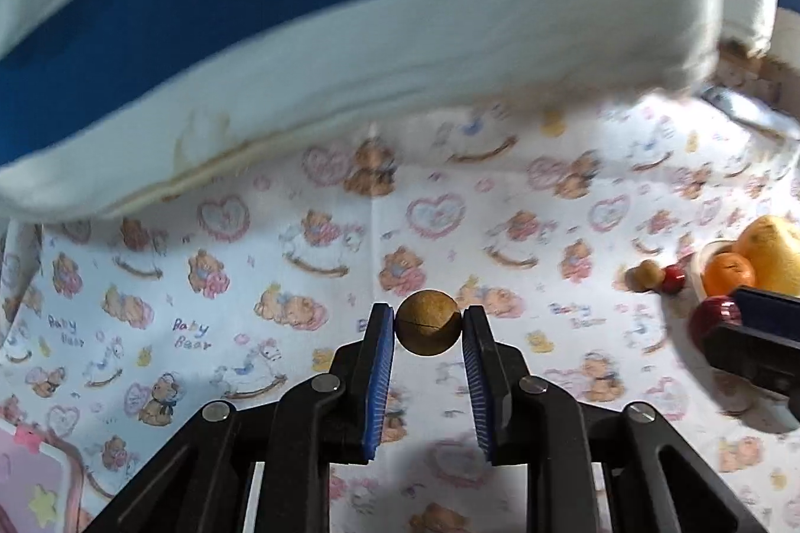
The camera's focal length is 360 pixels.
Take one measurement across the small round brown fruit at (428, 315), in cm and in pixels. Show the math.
Actual span ≈ 2.4 cm
Opposite edges: (428, 289), (428, 356)
Apparent span = 356 − 289 = 67 px
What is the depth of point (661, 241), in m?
0.272
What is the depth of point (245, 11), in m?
0.098
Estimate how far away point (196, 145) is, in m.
0.111
